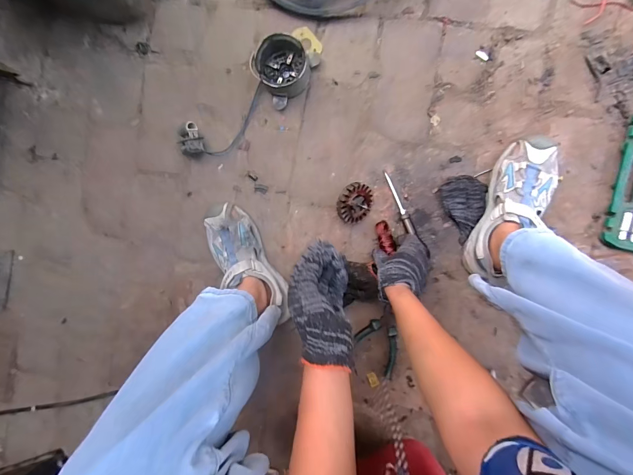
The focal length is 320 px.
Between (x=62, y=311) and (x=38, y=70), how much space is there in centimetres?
53.6

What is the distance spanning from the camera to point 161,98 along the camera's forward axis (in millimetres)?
691

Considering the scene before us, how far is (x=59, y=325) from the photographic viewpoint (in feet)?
2.436

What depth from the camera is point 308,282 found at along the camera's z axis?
41.1 cm

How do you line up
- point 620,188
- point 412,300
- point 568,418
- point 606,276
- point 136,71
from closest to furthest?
point 568,418 → point 606,276 → point 412,300 → point 620,188 → point 136,71

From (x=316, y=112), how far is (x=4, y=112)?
2.254 ft

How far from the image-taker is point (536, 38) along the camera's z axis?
618 millimetres

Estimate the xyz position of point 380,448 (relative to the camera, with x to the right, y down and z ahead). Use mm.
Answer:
(129, 425, 650)

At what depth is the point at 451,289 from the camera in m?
0.644

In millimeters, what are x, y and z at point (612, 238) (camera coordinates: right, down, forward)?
(548, 1, 596)

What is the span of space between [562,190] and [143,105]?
86.7 centimetres

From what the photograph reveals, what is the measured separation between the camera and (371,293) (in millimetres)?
615

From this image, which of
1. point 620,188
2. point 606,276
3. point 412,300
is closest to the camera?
point 606,276

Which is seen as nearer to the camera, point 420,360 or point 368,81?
point 420,360

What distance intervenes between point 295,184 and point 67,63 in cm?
57.5

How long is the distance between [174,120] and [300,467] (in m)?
0.668

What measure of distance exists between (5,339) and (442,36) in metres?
1.162

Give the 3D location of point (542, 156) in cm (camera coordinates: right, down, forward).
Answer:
(38.8, -13.9, 55.4)

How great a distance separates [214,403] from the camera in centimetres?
33.5

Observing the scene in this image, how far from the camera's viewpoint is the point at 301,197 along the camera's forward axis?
672 millimetres

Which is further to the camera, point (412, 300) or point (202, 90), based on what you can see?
point (202, 90)

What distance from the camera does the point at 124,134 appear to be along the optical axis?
701 millimetres

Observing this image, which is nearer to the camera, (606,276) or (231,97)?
(606,276)
